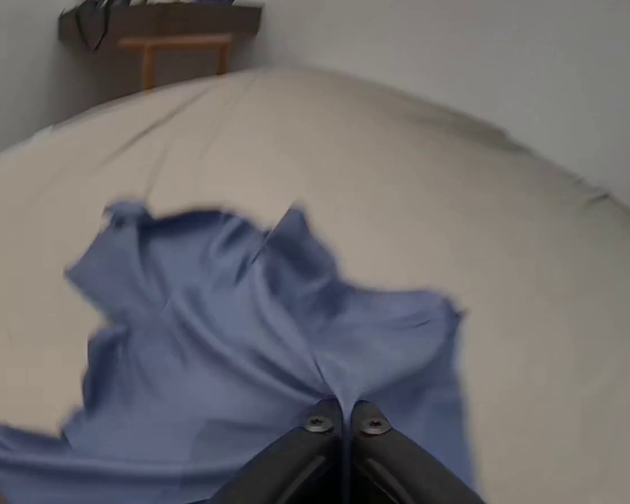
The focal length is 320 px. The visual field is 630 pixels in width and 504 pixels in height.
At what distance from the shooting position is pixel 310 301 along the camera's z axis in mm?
292

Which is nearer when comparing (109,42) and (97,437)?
(97,437)

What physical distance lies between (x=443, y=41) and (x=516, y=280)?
1.089m

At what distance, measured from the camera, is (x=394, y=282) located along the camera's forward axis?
35.7cm

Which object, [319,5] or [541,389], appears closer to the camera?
[541,389]

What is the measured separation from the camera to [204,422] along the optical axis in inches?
7.84

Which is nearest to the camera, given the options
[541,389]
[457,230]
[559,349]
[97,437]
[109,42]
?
[97,437]

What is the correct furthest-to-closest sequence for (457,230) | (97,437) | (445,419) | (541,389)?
1. (457,230)
2. (541,389)
3. (445,419)
4. (97,437)

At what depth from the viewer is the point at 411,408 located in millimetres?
236

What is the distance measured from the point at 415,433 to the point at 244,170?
16.81 inches

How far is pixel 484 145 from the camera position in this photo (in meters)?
0.904

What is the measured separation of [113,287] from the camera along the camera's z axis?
26.8cm

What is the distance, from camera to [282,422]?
0.674 ft

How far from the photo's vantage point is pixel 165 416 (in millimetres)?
197

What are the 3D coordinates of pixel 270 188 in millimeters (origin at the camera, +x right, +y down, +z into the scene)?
(-65, -91, 461)

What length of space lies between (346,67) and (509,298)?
1.250 meters

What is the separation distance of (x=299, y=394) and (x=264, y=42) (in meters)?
1.601

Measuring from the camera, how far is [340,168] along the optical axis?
55.2cm

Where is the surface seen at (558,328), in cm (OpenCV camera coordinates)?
(32.0, 10.2, 34.0)

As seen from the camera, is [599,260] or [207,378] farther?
[599,260]

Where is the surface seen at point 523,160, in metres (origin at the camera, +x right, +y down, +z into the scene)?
(0.693, -0.316, 0.908)

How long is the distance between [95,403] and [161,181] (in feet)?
1.060

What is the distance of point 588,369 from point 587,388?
0.033 m
